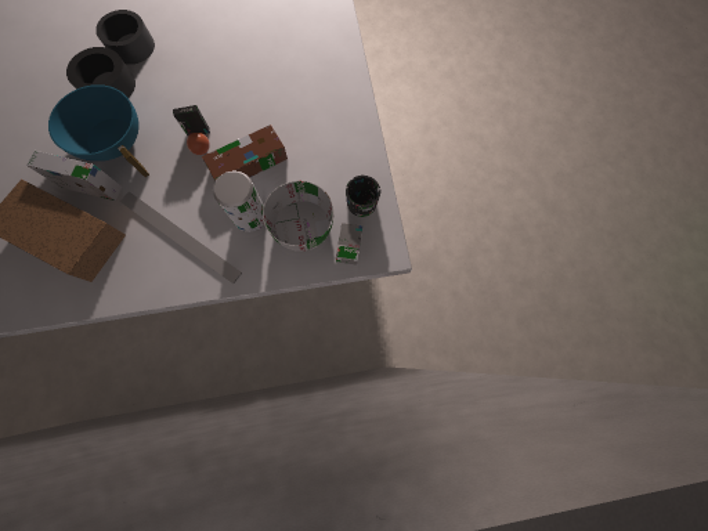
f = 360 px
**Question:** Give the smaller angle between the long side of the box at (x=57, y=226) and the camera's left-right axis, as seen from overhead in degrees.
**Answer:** 27°

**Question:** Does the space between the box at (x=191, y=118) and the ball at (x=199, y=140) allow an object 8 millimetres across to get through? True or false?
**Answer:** True

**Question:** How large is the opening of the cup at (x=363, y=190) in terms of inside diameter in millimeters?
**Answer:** 57 millimetres

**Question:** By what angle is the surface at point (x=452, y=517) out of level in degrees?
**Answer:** 90°

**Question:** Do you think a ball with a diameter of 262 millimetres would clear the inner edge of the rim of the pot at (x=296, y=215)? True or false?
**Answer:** False

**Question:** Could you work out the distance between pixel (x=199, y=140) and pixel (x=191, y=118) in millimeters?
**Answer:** 45 millimetres

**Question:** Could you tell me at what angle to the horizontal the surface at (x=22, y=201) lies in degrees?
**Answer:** 0°

